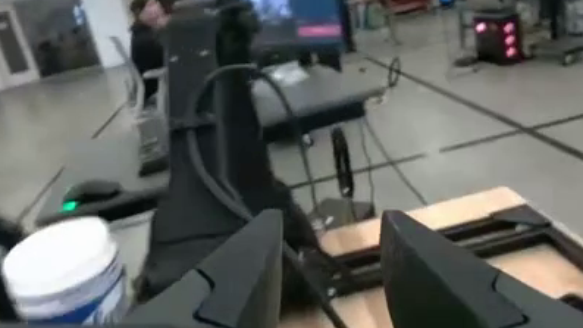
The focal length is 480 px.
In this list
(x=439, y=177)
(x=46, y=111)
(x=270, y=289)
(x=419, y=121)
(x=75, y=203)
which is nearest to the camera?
(x=270, y=289)

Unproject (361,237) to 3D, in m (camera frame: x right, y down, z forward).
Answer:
(0.114, 0.118, 0.776)

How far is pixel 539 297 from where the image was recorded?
2.60 inches

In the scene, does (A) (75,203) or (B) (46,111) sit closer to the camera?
(A) (75,203)

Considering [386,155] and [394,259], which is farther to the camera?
[386,155]

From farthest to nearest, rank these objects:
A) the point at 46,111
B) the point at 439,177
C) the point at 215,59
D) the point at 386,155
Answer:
the point at 46,111 → the point at 386,155 → the point at 439,177 → the point at 215,59

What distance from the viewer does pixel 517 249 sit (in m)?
0.667

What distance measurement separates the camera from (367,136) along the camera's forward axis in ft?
12.185

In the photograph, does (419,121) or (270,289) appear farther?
(419,121)

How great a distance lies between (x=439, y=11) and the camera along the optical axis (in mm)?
5689

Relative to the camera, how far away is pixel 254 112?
50.9 centimetres

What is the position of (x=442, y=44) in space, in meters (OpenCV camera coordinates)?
(1.835, -1.444, 5.747)

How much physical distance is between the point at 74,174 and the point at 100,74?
177.02 inches

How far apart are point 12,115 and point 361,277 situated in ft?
17.551

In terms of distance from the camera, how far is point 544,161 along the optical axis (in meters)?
2.751

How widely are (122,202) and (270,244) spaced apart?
960 millimetres

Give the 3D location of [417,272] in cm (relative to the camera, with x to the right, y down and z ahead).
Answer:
(2.1, 1.8, 8.1)

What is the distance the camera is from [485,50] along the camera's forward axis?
4.799 metres

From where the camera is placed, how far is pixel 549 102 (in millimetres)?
3571

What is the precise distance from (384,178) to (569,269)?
235.6cm

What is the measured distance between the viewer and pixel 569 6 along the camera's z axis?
465.3 centimetres

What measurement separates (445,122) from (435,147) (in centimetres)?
49.1

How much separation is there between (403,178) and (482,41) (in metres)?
2.602
